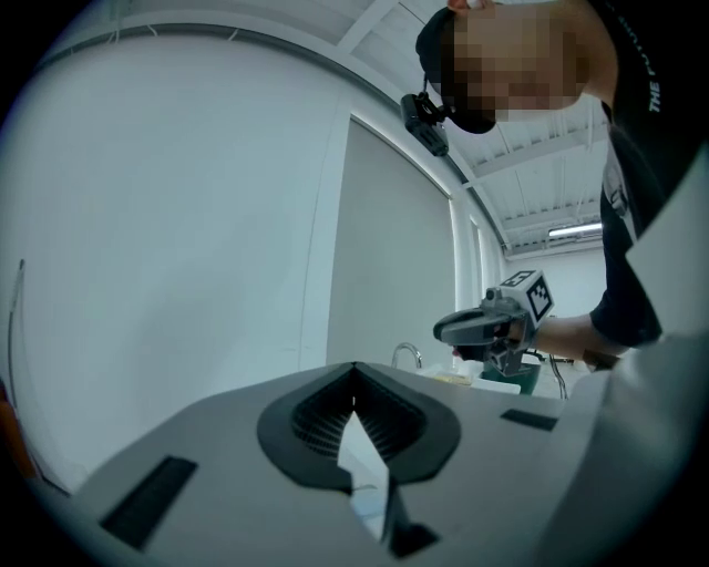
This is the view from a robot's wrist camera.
the spot at [283, 265] distance from viewpoint: 50 cm
farther item, the spot at [267, 240] vs the spot at [451, 267]: the spot at [451, 267]
the spot at [299, 188] depth: 55 cm
the spot at [243, 285] camera distance: 43 cm
camera-to-spot at [349, 207] distance: 88 cm
the spot at [433, 320] distance to camera: 131 cm
